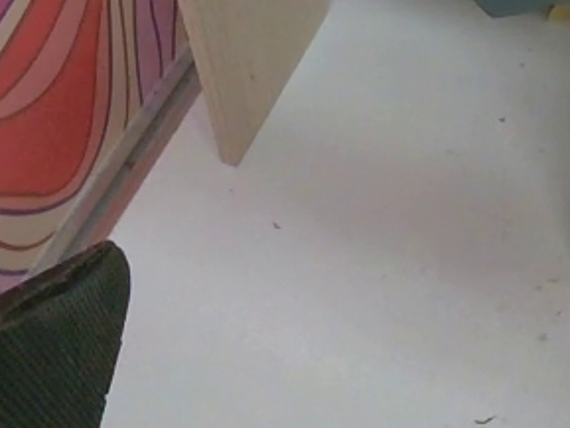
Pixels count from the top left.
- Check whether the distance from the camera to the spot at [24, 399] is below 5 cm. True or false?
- false
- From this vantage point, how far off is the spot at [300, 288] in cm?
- In camera coordinates, the spot at [300, 288] has a depth of 48.3 cm.
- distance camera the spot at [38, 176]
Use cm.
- The estimated depth of the spot at [38, 176] from the camera is 52.9 cm.
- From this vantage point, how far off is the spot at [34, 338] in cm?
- The z-distance from the camera to the spot at [34, 338] is 11.3 cm.
